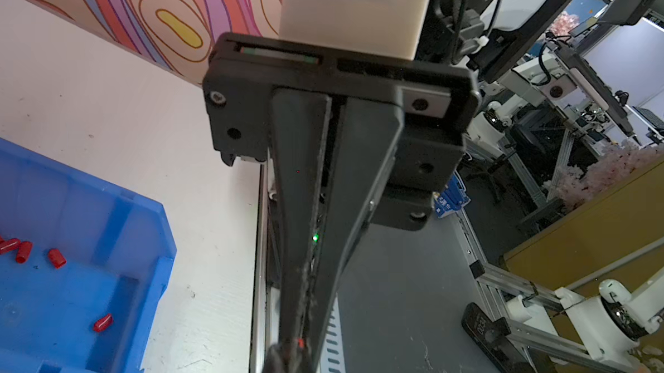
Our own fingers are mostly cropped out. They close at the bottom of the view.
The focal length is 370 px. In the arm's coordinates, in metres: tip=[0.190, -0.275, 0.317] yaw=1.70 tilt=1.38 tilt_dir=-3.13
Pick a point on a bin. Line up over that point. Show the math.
Bin: at (115, 197)
Spot straight below the gripper: below the picture
Error right in the picture ≈ -0.055 m
Error up in the picture ≈ 0.194 m
Picture right, in the arm's axes = (cos(yaw), sin(yaw)) = (cos(1.70), sin(1.70)) = (-0.129, 0.992)
Picture up, in the arm's axes = (-sin(yaw), cos(yaw)) = (-0.992, -0.129)
Move = error right · picture right + error up · picture up = -0.055 · (-0.129, 0.992) + 0.194 · (-0.992, -0.129) = (-0.185, -0.080) m
New position = tip + move = (0.190, -0.275) + (-0.185, -0.080) = (0.005, -0.355) m
Distance to move = √((-0.185)² + (-0.080)²) = 0.202 m
Lined up before moving (within 0.02 m)? 0.202 ≥ 0.02, so no
